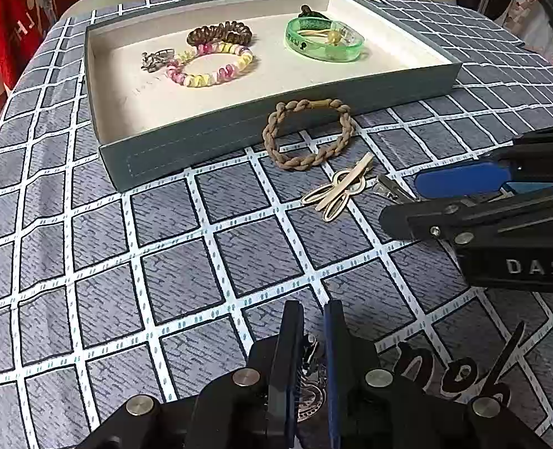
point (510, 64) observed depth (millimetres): 360
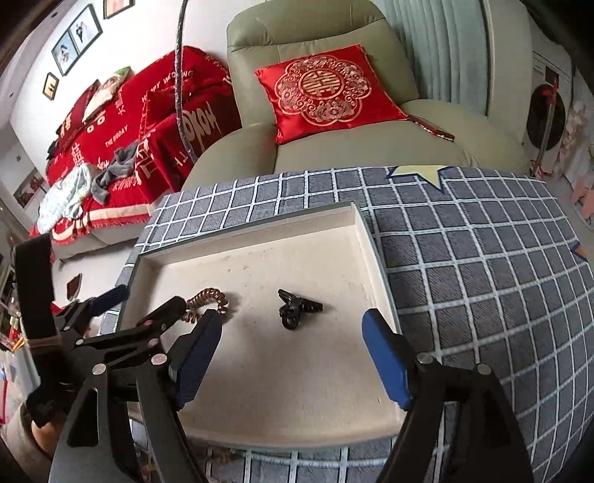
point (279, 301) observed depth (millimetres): 212
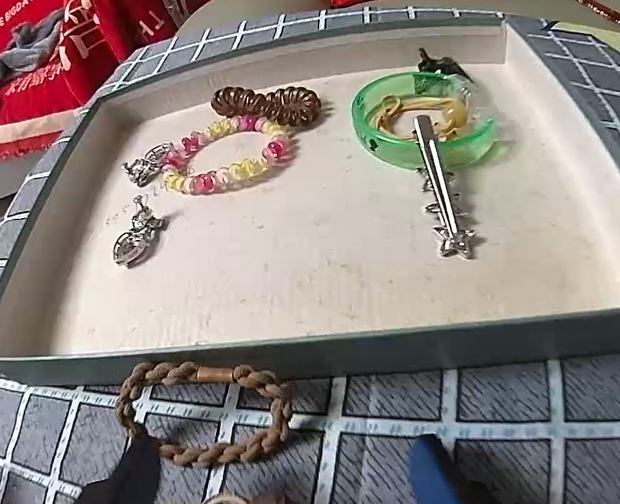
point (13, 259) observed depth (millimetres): 184
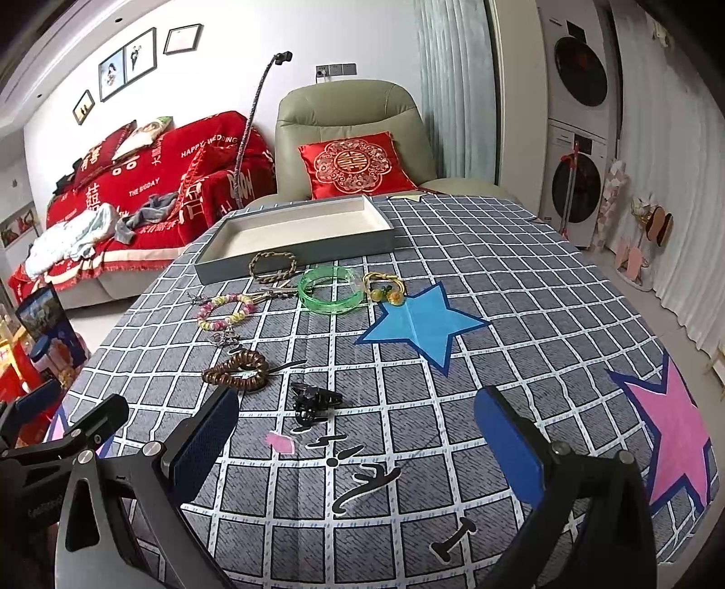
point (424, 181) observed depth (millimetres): 1211
